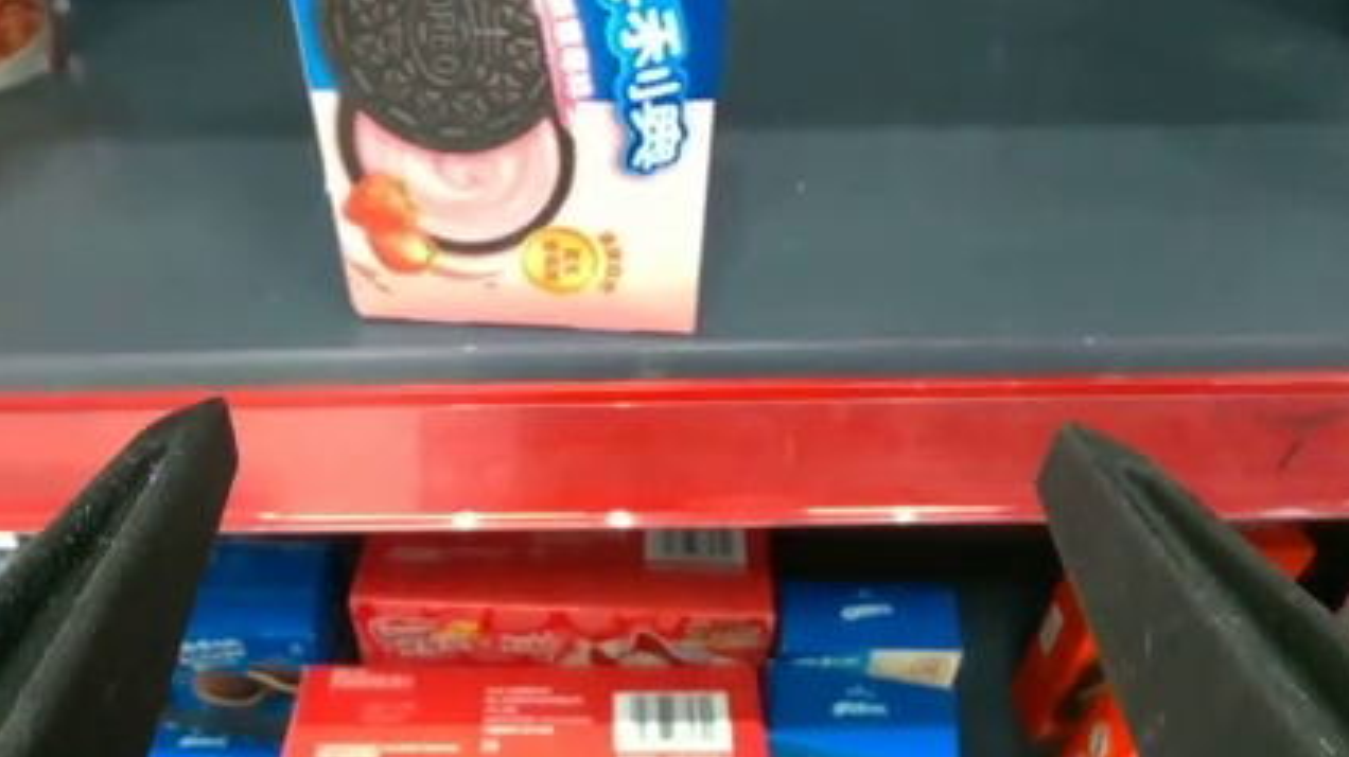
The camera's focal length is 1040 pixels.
[request] Where would you grab the blue cookie box @ (882,631), its left or right side, to pull it in toward the middle of the image?
[reply] left
[request] Which half of the frame is the worse place to drop a tool that must not touch the blue cookie box @ (882,631), right or left?
[reply] right
